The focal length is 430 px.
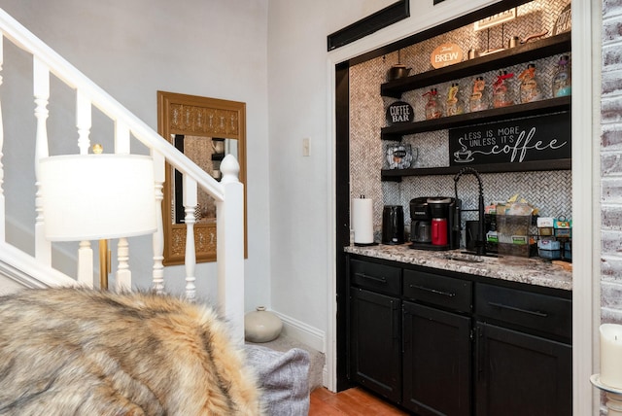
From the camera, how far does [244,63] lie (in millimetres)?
3371

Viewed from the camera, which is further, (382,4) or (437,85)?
(437,85)

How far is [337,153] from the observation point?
2.75 meters

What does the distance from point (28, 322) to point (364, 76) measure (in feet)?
8.81

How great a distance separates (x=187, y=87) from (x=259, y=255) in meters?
1.39

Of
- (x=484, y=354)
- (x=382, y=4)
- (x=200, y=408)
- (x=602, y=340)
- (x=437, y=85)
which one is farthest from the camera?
(x=437, y=85)

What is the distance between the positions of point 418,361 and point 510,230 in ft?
2.83

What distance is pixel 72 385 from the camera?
596 mm

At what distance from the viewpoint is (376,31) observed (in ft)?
8.00

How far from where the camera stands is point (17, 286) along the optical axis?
148 centimetres

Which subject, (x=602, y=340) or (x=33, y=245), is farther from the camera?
(x=33, y=245)

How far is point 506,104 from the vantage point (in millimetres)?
2486

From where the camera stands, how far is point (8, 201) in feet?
8.32

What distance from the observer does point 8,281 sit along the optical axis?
1464 millimetres

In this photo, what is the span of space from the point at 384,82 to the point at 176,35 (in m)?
1.53

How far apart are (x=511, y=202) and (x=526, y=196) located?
21cm

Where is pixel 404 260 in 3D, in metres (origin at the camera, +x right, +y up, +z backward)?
(0.53, -0.30, -2.41)

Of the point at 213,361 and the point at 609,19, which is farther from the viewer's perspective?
the point at 609,19

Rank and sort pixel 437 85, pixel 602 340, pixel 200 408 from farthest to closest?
pixel 437 85 > pixel 602 340 > pixel 200 408

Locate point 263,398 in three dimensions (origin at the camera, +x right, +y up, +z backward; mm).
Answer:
(-85, -342, -771)

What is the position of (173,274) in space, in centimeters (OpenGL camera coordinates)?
(-99, -48, -307)

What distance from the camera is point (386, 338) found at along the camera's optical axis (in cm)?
253

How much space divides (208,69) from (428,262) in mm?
2131
